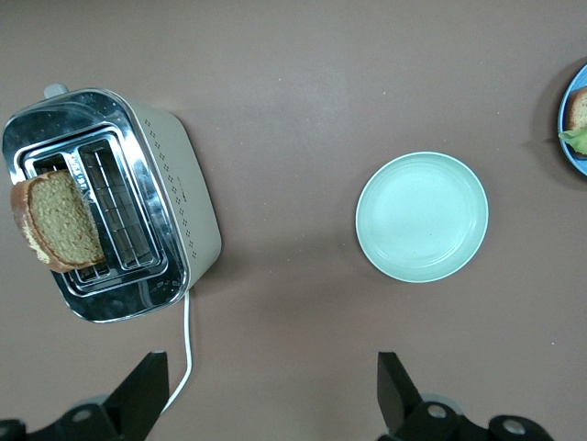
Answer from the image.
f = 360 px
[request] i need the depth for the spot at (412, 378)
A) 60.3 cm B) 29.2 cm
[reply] A)
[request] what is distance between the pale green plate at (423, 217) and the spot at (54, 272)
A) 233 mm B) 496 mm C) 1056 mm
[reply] B)
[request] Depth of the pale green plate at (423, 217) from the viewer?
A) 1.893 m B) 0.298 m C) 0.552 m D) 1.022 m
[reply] C)
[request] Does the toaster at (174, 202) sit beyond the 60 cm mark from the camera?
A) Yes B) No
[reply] B)
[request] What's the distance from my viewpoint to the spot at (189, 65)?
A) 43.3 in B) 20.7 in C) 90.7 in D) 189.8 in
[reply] B)
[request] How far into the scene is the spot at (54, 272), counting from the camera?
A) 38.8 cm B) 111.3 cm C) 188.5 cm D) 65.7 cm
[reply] A)
